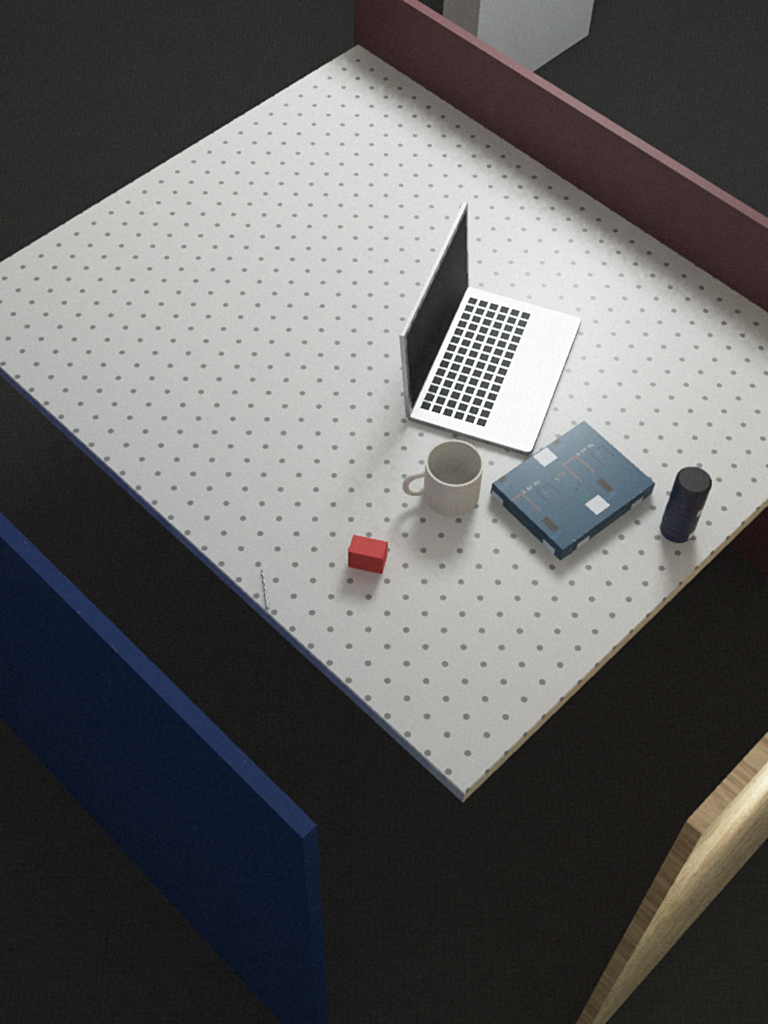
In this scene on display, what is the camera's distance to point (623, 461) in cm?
212.2

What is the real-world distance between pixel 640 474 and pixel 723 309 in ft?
1.389

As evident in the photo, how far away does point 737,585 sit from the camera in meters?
2.779

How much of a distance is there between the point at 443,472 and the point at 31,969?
3.638 ft

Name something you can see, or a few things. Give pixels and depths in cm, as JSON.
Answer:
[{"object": "box", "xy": [572, 489], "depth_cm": 209.0}, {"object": "laptop", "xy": [480, 355], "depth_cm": 226.1}]

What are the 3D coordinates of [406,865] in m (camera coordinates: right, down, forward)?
(0.040, 0.634, 2.432)

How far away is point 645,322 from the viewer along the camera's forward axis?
232.8cm

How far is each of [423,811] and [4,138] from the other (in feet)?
6.893

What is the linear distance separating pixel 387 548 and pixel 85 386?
0.593 m

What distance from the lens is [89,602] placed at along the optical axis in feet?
5.036

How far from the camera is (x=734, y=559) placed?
9.234 ft

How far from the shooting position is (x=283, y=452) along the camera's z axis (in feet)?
7.072

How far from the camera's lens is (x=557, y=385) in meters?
2.237

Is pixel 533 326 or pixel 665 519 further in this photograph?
pixel 533 326

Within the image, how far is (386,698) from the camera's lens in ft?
6.284

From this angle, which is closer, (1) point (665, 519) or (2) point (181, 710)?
(2) point (181, 710)

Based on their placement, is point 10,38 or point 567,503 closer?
point 567,503

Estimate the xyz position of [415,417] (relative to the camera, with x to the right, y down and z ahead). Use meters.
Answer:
(0.051, -0.152, 2.186)
